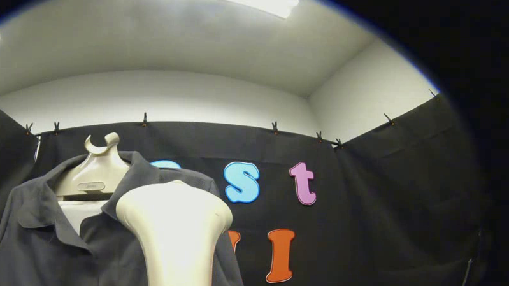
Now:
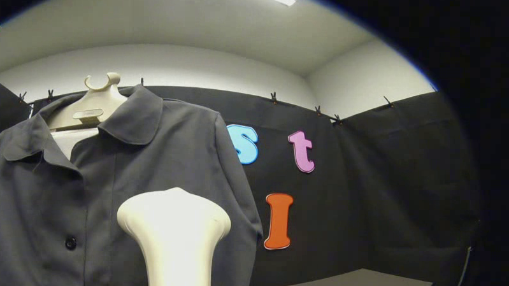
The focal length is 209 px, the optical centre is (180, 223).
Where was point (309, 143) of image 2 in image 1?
[311, 173]
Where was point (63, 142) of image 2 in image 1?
[71, 215]
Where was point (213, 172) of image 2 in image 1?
hidden
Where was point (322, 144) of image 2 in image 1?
[324, 173]
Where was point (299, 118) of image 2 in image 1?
[301, 148]
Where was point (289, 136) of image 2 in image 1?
[291, 169]
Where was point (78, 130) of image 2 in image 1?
[84, 202]
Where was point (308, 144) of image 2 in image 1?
[310, 175]
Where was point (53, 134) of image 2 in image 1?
[61, 203]
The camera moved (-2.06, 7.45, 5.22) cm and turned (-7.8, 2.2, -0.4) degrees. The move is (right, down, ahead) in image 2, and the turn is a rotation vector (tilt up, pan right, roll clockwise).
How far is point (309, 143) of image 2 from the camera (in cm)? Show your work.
Same point in image 1: (311, 173)
Lens distortion: too large to triangulate
Depth by eye ≈ 107.0 cm
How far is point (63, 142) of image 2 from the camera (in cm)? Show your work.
Same point in image 1: (71, 215)
Lens distortion: too large to triangulate
Depth by eye ≈ 24.7 cm
